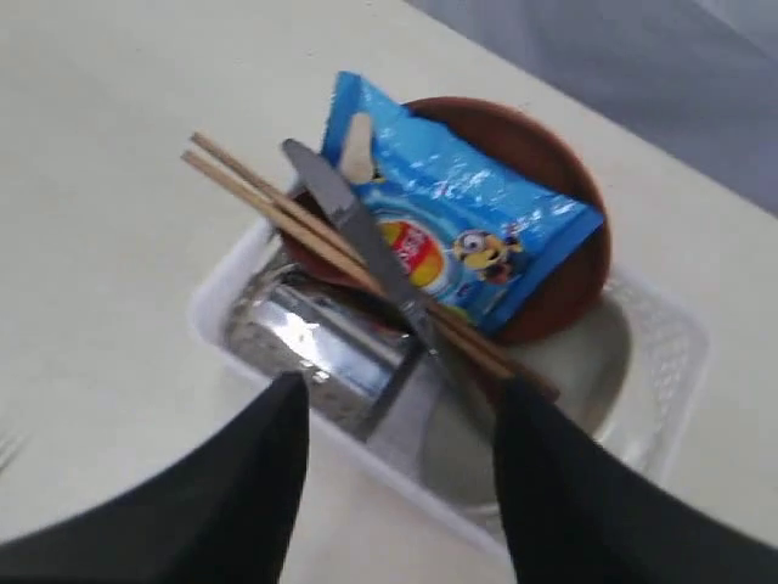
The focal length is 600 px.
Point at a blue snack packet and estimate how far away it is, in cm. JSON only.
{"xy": [477, 234], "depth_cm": 27.5}
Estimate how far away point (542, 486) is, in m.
0.089
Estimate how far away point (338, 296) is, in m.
0.301
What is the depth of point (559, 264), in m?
0.300
